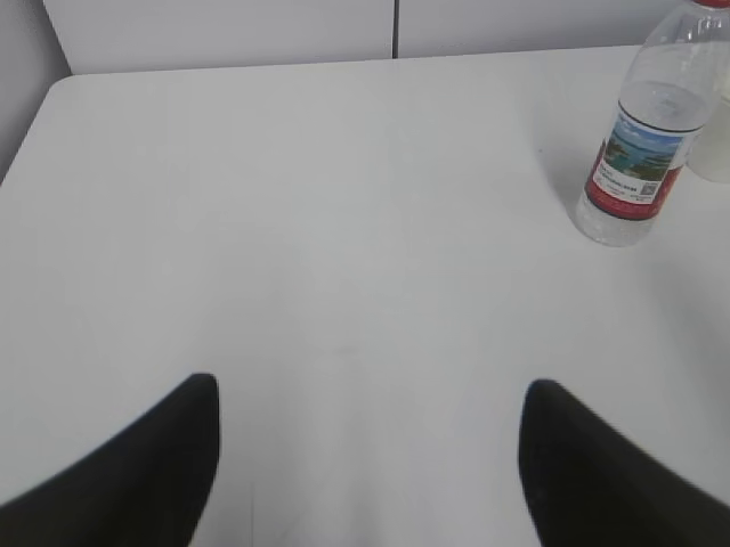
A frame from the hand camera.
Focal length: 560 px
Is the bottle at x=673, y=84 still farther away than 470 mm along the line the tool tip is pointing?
no

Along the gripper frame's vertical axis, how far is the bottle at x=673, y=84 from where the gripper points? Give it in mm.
up by 44

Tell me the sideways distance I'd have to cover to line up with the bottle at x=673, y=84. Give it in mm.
right by 200

